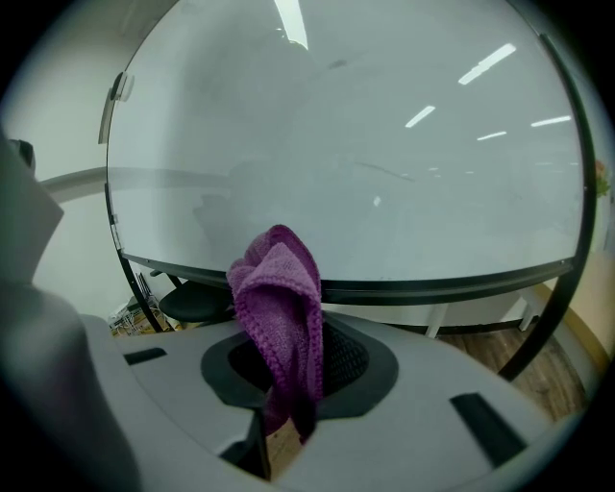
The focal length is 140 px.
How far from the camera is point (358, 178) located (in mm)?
219

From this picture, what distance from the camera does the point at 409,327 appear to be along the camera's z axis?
28.93 inches

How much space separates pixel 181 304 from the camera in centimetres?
67.1

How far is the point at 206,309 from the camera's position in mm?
637

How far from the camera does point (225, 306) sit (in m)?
0.69

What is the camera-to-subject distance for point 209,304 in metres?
0.67

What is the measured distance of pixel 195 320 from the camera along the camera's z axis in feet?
2.02

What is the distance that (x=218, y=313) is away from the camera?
0.65m
